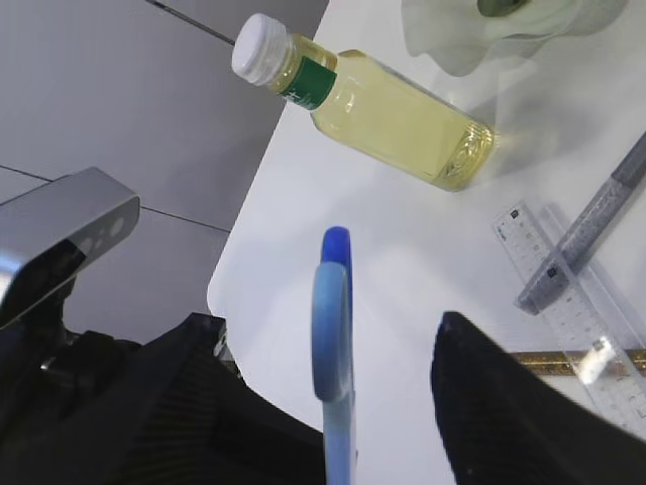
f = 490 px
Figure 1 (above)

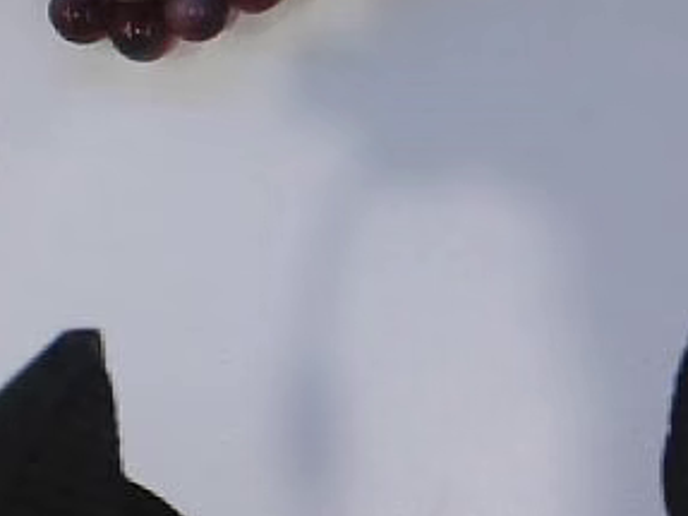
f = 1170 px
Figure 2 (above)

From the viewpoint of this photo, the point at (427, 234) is 33.6 centimetres away.
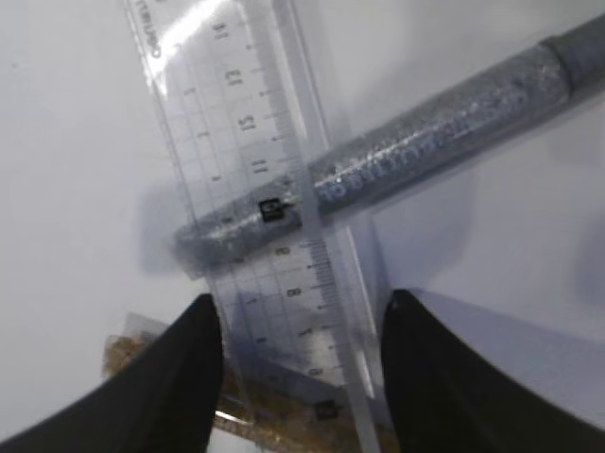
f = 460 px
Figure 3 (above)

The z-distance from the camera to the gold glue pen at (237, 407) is 12.0 centimetres.
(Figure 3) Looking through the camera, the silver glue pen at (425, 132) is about 9.9 centimetres away.
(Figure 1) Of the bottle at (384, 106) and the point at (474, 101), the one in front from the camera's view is the bottle at (384, 106).
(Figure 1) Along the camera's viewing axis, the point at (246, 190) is 111.7 centimetres out.
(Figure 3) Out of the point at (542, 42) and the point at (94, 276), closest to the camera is the point at (542, 42).
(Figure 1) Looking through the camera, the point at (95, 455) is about 6.6 centimetres away.
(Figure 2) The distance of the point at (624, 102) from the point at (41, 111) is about 17.2 centimetres.
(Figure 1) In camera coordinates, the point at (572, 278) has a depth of 30.1 centimetres.
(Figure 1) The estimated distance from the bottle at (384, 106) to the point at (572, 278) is 16.4 centimetres.
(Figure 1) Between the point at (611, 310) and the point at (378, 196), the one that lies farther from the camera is the point at (378, 196).
